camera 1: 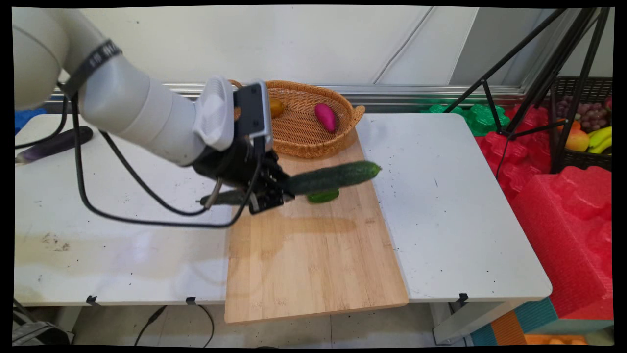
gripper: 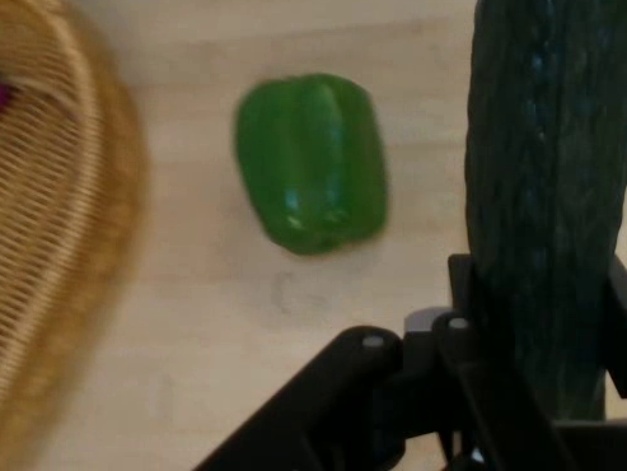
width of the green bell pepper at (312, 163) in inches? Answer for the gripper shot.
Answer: 2.9
